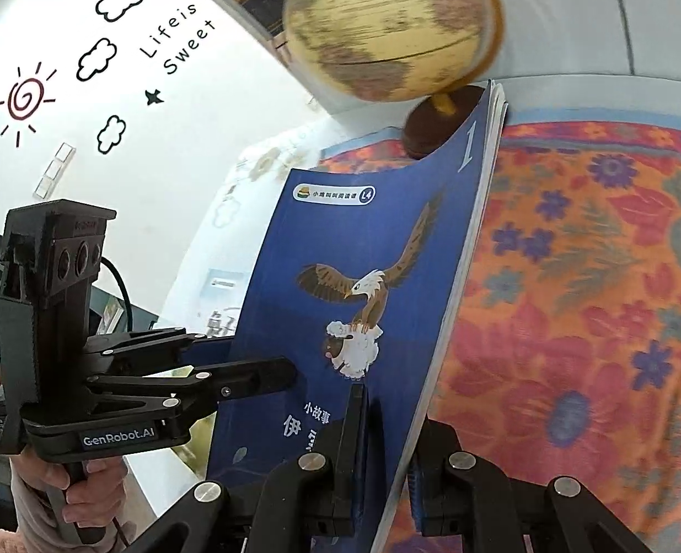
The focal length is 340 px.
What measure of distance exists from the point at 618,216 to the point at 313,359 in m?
0.250

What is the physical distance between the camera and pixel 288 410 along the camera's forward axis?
0.167 meters

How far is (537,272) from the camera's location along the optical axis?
227 millimetres

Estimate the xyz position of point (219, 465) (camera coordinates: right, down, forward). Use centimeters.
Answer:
(-7.7, 11.1, 17.4)

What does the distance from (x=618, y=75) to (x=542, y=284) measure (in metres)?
0.323

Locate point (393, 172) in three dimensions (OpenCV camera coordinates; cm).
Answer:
(2.6, -5.4, 16.9)

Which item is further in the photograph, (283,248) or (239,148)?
(239,148)

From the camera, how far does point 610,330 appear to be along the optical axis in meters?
0.174

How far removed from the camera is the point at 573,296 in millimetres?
201

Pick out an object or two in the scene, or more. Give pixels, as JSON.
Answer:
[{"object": "globe", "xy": [392, 11]}]

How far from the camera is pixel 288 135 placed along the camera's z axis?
669mm

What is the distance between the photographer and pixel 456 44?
0.222 meters

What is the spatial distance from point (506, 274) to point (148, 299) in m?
1.539

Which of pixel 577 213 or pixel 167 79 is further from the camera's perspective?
pixel 167 79

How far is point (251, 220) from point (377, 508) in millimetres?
546

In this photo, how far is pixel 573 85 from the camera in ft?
0.948

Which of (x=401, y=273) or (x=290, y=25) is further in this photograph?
(x=290, y=25)

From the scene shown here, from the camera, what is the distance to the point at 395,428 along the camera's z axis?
9.5cm
